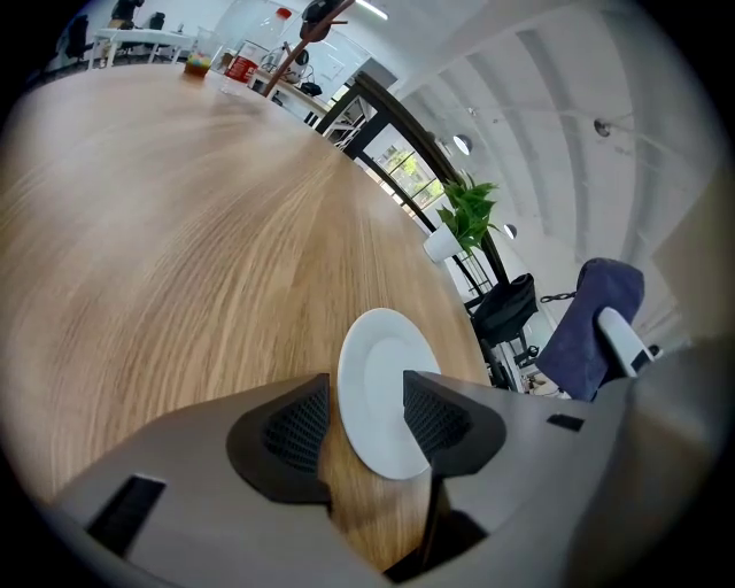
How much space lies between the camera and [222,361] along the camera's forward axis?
0.220ft

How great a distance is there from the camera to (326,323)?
0.127 m

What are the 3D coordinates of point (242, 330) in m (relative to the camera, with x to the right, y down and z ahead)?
(-0.068, 0.021, 0.082)

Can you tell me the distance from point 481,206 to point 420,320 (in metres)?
0.399

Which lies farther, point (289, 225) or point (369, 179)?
point (369, 179)

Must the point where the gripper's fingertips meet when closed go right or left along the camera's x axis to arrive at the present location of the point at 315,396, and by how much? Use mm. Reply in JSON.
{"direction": "left", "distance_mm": 35}

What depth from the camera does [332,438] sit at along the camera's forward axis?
3.34 inches

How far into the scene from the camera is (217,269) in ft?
0.277

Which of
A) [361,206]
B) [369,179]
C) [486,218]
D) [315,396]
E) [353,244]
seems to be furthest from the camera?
[369,179]

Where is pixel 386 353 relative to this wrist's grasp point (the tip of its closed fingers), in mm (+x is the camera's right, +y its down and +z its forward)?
(10, 3, 43)

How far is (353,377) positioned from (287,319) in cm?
5.9

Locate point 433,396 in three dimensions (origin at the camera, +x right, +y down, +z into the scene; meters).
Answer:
(0.030, 0.048, 0.069)

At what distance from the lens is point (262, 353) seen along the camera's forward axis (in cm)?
8.4

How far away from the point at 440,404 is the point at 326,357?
0.250 ft

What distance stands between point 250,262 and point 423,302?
10.14 inches

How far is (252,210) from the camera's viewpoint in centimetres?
12.1

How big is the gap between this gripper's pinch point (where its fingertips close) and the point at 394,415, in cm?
5.7

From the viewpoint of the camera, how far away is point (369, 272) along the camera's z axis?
207 mm

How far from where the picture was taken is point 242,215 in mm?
113

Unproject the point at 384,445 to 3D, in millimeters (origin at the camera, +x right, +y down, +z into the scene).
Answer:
(12, 109, 100)

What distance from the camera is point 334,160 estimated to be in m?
0.348

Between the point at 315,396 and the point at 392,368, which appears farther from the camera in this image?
the point at 392,368

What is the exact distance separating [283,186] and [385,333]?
192 millimetres

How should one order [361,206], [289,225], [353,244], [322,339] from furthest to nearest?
[361,206], [353,244], [289,225], [322,339]

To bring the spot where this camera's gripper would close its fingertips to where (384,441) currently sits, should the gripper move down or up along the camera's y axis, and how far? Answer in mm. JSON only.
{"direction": "down", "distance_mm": 55}

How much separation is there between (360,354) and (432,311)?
21.5cm

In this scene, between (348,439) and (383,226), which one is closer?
(348,439)
